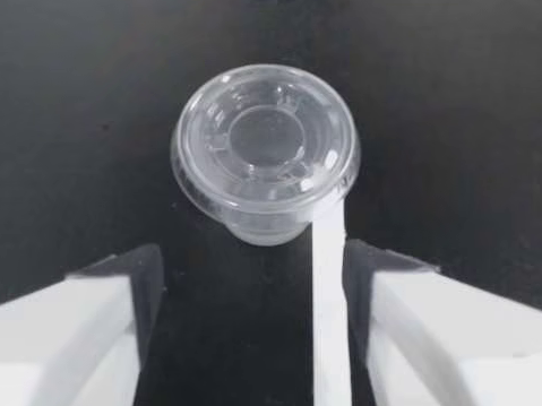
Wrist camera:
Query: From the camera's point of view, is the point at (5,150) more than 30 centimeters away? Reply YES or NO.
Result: NO
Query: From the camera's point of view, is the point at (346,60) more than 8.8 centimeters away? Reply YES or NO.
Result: YES
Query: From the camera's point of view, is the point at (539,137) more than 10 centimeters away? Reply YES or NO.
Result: YES
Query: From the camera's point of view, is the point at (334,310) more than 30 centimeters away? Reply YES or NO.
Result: NO
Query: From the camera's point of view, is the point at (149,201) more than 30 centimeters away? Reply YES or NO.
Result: NO
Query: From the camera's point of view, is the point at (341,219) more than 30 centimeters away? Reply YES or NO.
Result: NO
